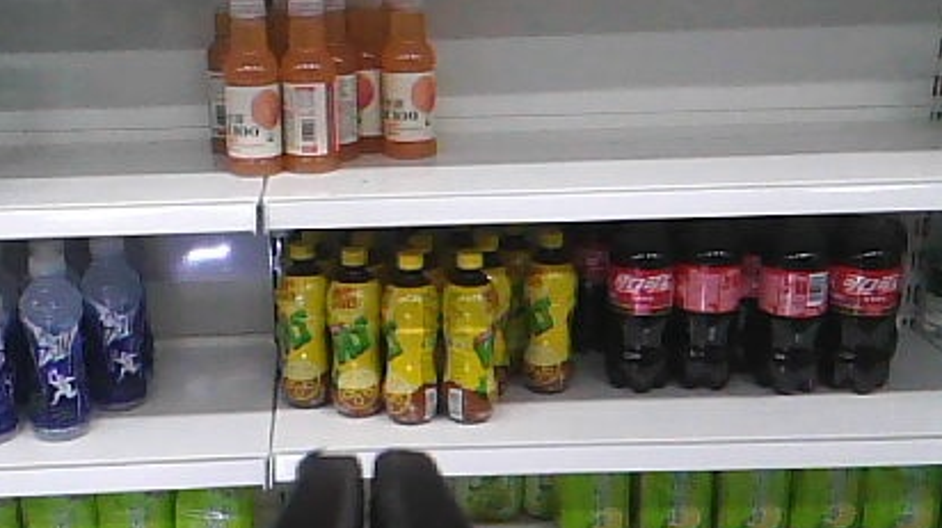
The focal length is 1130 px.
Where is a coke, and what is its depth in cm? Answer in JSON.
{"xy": [641, 275], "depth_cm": 134.6}
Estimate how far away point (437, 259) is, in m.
1.315
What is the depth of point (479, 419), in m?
1.314
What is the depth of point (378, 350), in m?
1.328
